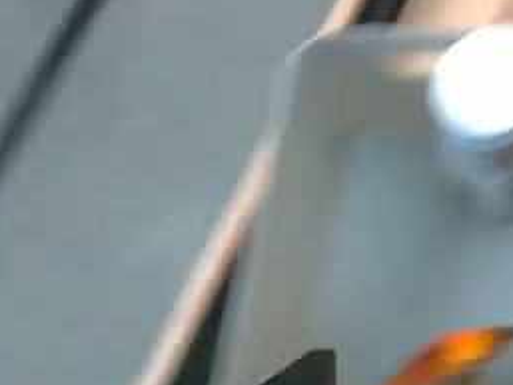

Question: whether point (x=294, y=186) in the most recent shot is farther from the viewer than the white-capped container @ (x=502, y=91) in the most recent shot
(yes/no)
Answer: yes

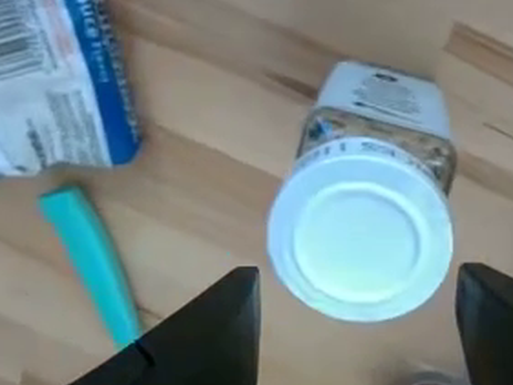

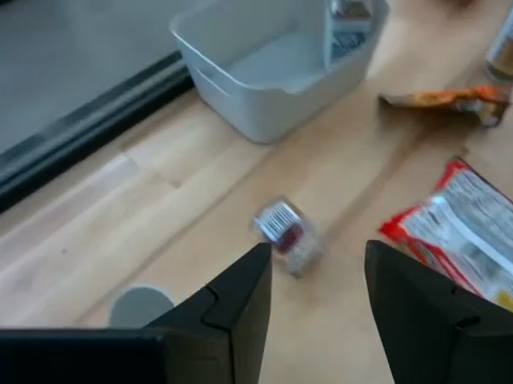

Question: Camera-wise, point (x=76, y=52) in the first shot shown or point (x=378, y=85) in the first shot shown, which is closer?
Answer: point (x=378, y=85) in the first shot shown

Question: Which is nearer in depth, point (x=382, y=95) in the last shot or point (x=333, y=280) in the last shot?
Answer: point (x=333, y=280) in the last shot

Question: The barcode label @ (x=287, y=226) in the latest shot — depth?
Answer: 264 millimetres

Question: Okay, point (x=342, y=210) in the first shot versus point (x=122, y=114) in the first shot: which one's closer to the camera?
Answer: point (x=342, y=210) in the first shot

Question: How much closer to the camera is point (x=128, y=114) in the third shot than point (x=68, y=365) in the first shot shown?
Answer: 1042 millimetres

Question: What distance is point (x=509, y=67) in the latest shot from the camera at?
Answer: 363 millimetres

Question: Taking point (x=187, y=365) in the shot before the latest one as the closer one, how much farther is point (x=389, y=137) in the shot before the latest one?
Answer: 80 millimetres

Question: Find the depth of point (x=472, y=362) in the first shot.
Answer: 231 millimetres

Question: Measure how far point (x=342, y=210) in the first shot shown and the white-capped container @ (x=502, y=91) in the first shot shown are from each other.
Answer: 139 millimetres

